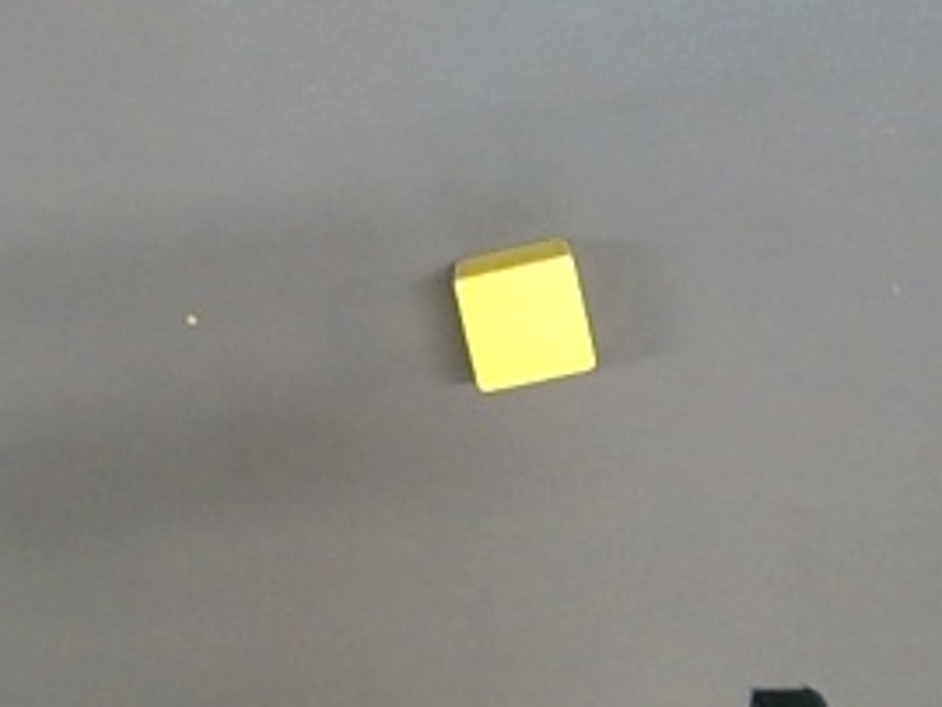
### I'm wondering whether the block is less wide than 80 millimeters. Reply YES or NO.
YES

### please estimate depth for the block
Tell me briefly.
Roughly 558 millimeters.

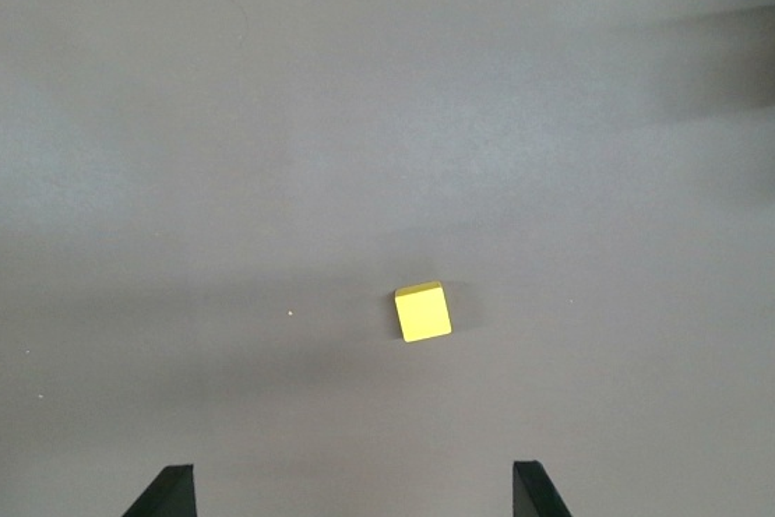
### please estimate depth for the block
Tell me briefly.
Roughly 558 millimeters.

